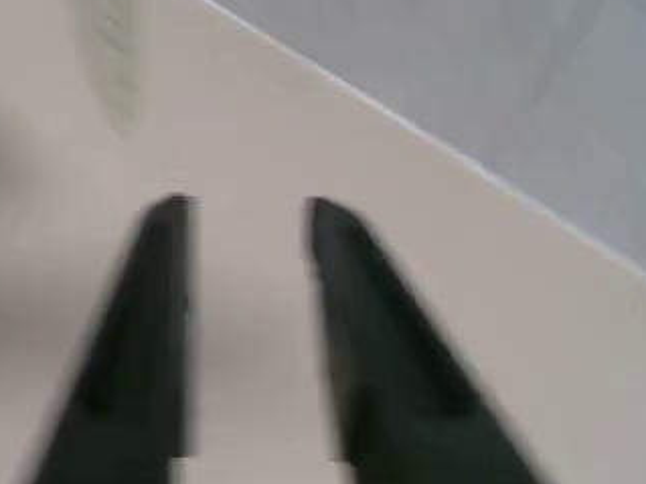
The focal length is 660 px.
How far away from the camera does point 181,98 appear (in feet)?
1.841

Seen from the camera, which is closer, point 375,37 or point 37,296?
point 37,296

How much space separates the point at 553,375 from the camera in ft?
1.623

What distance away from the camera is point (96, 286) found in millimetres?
407

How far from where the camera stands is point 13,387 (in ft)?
1.132

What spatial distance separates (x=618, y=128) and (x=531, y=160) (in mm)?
73

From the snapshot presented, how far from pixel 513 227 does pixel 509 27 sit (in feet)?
0.534

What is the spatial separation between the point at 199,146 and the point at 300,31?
0.195 metres

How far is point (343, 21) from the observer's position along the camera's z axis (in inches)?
24.53

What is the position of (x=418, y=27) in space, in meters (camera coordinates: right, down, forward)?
(0.079, -0.185, 0.594)

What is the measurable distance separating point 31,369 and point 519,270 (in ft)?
1.239

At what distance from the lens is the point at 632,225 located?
60.4cm

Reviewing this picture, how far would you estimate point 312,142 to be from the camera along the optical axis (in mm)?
579

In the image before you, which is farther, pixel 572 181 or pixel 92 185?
pixel 572 181

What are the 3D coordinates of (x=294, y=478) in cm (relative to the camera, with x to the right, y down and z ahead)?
(-1.7, 13.2, 37.4)

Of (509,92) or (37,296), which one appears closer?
(37,296)

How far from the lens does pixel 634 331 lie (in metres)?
0.556

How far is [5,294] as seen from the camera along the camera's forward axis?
379mm

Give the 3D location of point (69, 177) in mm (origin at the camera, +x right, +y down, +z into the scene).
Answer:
(-183, -47, 458)

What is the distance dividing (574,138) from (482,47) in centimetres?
10.5

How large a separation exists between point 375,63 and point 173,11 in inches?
8.17
